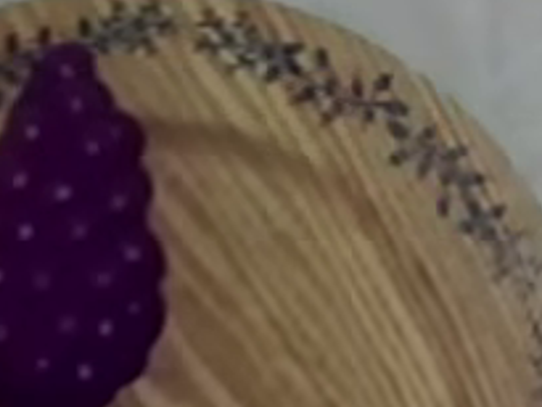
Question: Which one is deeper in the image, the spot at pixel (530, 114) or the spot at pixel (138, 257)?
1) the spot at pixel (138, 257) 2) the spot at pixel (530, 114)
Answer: 2

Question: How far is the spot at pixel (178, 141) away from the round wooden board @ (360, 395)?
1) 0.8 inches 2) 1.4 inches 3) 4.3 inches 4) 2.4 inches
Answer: 3

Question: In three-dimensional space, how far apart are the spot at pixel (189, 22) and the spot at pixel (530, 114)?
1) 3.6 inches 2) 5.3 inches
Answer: 2

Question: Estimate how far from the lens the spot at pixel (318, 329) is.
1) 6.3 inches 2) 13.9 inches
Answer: 2

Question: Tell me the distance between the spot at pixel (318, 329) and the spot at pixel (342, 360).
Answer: 0.5 inches

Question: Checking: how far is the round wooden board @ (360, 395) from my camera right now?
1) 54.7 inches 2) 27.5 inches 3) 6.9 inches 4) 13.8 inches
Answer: 4

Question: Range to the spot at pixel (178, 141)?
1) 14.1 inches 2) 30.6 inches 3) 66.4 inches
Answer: 1

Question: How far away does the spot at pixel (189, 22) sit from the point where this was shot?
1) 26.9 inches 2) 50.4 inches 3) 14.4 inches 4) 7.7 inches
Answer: 3

